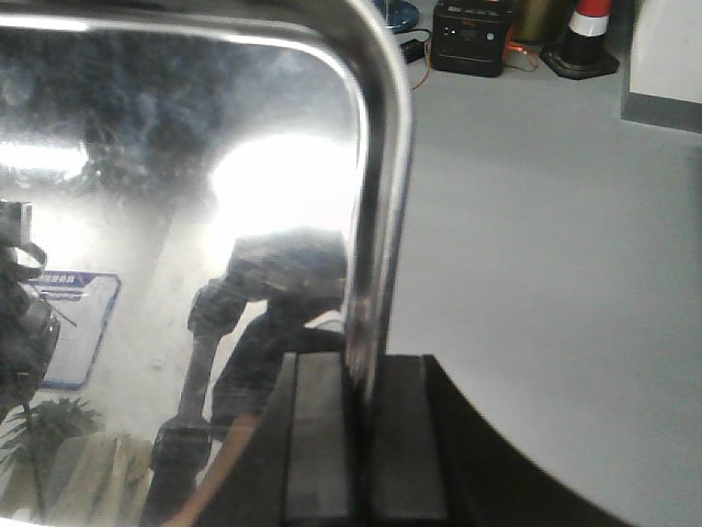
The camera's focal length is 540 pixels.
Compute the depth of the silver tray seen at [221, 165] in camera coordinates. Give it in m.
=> 0.165
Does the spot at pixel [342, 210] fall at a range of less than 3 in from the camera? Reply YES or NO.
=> NO.
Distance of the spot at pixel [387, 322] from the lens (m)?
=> 0.120
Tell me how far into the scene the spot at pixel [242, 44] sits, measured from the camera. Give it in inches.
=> 6.6
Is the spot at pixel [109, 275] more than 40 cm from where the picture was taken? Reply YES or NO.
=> NO.
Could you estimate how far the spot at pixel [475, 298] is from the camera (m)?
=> 1.517
